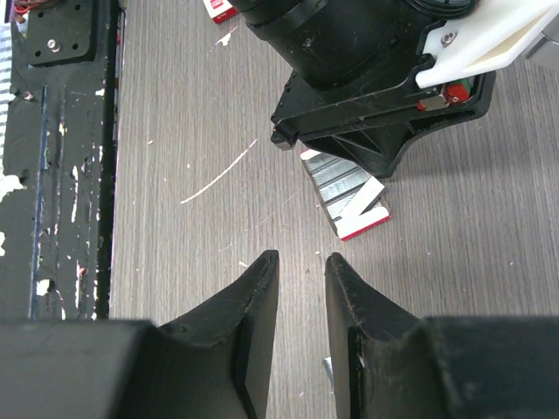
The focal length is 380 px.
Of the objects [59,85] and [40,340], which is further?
[59,85]

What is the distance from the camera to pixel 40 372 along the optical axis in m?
0.033

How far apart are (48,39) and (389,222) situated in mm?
352

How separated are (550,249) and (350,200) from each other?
13.5cm

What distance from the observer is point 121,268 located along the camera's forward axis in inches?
12.48

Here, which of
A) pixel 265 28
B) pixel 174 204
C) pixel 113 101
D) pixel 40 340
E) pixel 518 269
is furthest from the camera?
pixel 113 101

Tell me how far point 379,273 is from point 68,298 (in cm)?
25.6

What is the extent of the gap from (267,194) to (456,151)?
14.2 centimetres

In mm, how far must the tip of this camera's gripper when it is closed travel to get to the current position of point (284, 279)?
134

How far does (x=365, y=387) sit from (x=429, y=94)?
0.108 meters

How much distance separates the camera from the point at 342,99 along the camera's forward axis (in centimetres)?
15.2

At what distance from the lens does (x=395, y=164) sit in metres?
0.231

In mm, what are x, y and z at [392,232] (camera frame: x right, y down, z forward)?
(80, 16, 263)

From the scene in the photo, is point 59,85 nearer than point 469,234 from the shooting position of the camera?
No

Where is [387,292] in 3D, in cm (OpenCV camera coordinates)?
(7.5, 5.8, 25.7)

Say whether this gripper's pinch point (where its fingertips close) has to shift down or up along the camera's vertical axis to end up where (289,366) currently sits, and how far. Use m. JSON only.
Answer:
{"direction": "down", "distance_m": 0.092}

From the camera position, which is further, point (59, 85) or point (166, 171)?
point (59, 85)

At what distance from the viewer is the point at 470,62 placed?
0.388 ft

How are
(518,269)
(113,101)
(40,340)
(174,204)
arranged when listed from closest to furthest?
(40,340)
(518,269)
(174,204)
(113,101)

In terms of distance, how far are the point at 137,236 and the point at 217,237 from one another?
71 millimetres

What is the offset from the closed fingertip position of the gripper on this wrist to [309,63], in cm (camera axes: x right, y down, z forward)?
(0.4, -7.8, 0.2)

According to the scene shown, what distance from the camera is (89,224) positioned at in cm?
33.2

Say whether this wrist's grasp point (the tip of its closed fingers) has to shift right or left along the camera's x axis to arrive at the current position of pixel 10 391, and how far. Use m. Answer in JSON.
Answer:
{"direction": "left", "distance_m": 0.030}

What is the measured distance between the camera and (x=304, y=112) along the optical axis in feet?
0.555

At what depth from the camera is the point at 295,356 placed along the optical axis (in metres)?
0.267

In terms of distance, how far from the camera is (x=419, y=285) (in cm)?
25.2

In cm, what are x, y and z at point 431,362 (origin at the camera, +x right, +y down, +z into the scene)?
(1.4, 1.4, 3.4)
